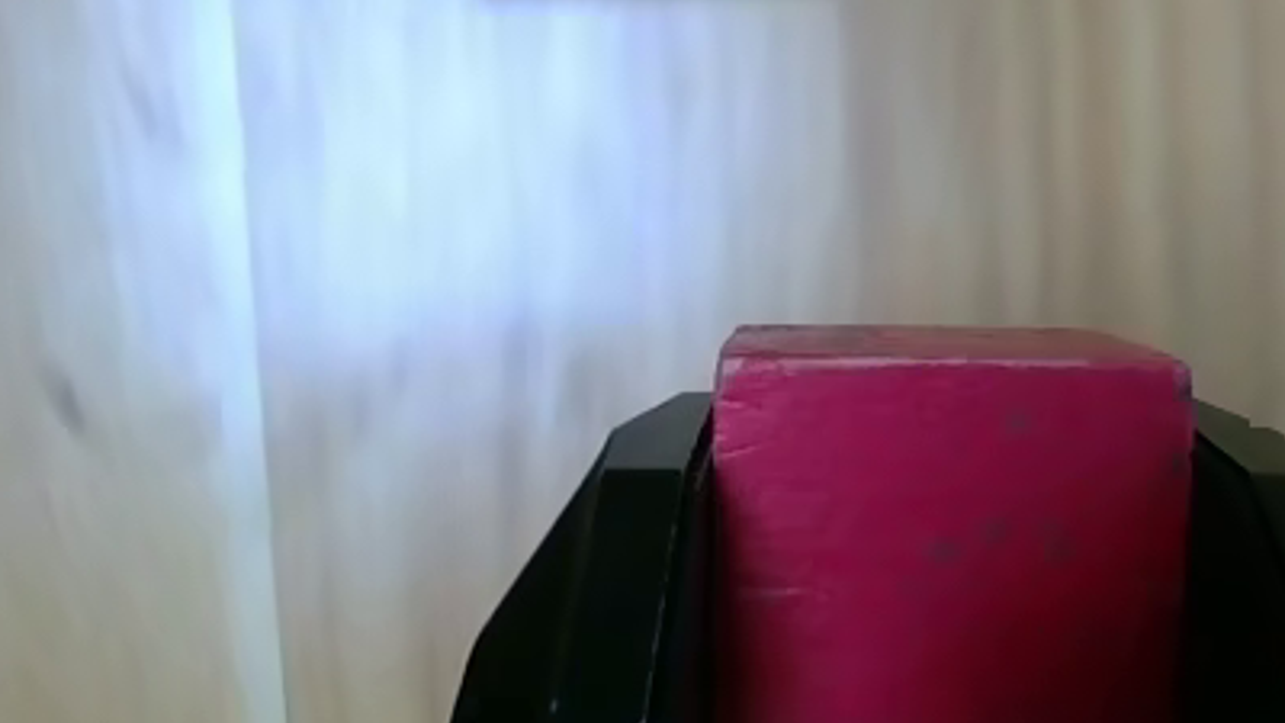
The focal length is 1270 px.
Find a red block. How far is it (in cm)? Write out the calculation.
Position in the image: (949, 502)
Endpoints: (719, 571), (1179, 576)
Size in the image = √((1179 - 719)² + (576 - 571)²) = 460 px
True size ≈ 4.0 cm
Depth = focal length · true size / size in the image = 1270 · 4.0 / 460 = 11.0 cm
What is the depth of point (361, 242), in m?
0.175
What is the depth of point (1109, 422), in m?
0.108
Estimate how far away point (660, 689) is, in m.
0.084
